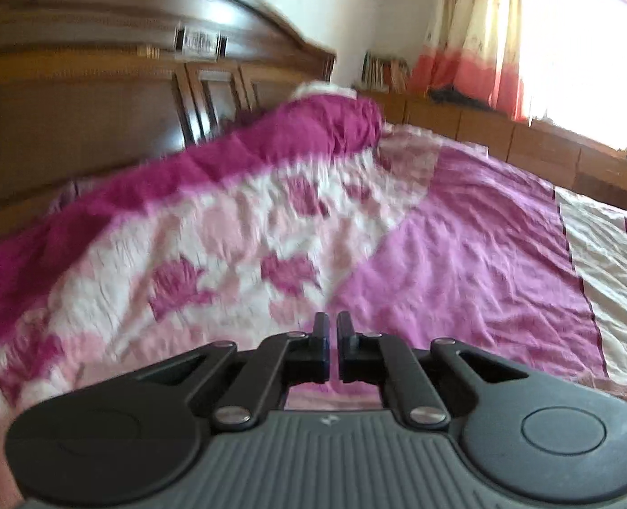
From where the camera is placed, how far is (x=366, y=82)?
7.761 feet

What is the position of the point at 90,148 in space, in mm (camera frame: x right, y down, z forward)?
(-490, -222, 583)

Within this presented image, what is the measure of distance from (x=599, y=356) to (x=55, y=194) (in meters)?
0.972

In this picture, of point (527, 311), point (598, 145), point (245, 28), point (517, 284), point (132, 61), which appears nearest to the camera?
point (527, 311)

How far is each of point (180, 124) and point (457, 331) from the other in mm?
826

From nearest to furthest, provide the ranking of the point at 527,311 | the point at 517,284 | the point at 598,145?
the point at 527,311, the point at 517,284, the point at 598,145

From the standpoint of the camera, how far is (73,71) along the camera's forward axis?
0.513 meters

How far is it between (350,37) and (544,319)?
224.9cm

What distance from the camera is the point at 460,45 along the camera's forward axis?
194.5cm

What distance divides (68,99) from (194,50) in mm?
521

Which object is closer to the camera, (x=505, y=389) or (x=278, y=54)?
(x=505, y=389)

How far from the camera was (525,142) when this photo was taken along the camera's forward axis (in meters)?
1.861

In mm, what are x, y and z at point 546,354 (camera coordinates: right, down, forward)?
(308, 139, 352)

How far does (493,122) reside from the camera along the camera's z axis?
1.921m

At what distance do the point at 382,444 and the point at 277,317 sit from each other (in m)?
0.341

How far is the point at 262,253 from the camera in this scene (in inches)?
19.04

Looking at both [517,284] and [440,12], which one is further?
[440,12]

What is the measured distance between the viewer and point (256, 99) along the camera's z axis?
110.3cm

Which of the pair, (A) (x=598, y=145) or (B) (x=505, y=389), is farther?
(A) (x=598, y=145)

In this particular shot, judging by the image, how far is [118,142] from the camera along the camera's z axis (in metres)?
0.649

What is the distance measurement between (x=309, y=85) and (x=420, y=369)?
1.208 m

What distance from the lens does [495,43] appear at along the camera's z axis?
184.5 cm

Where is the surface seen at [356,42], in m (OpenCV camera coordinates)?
(0.305, -1.560, 2.090)
